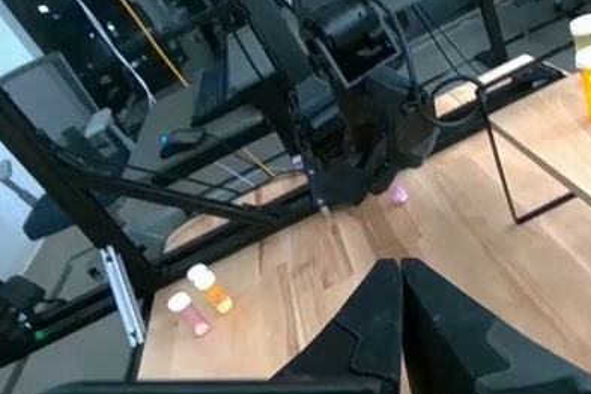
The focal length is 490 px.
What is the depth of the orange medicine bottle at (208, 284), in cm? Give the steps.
Actual span ≈ 7.6 cm
Edges: (193, 268), (231, 309)
Span in pixels = √((231 - 193)² + (309 - 268)²) = 56 px
Depth = focal length · actual span / span in pixels = 490 · 7.6 / 56 = 66.5 cm
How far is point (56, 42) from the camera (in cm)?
325.4
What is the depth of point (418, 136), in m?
0.543
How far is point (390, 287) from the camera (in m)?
0.087
